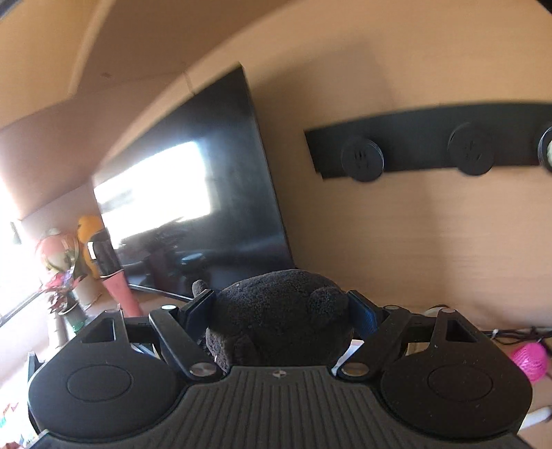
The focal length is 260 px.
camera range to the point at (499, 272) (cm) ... 28.2
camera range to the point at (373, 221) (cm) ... 38.4
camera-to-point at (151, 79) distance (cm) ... 39.1
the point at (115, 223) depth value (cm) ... 70.8
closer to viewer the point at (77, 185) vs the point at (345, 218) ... point at (345, 218)
